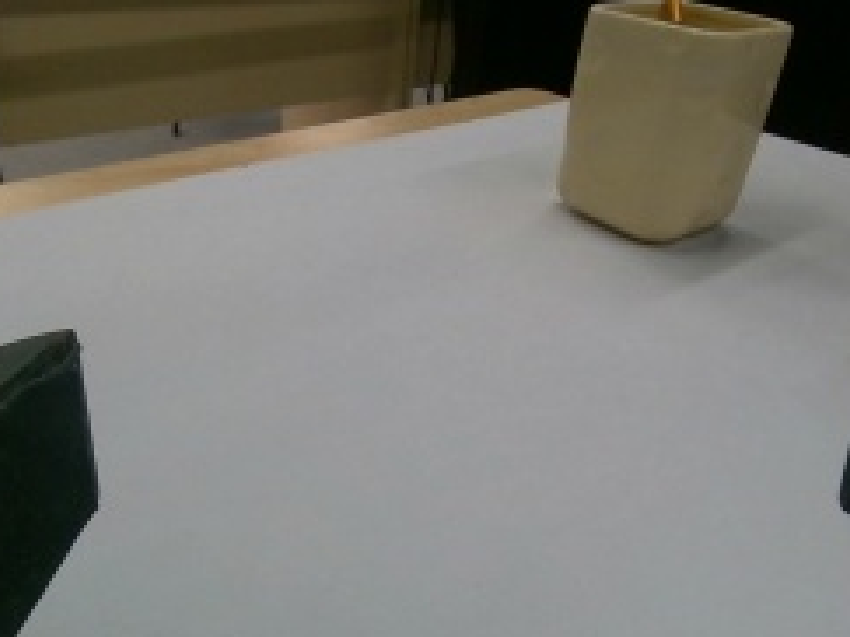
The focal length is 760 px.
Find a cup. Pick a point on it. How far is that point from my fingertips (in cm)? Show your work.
Where the fingertips would meet: pixel (455, 363), depth ≈ 11.2 cm
Cup: pixel (669, 124), depth ≈ 37.4 cm
Ahead = object depth - fingertip depth = 37.4 - 11.2 = 26.2 cm
Right of the fingertips ≈ 12.9 cm
Down from the fingertips ≈ -11.4 cm
Straight-line distance = √(ahead² + right² + down²) = √(26.2² + 12.9² + (-11.4)²) = 31.3 cm
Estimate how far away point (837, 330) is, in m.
0.349
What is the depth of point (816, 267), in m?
0.404
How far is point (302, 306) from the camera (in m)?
0.339
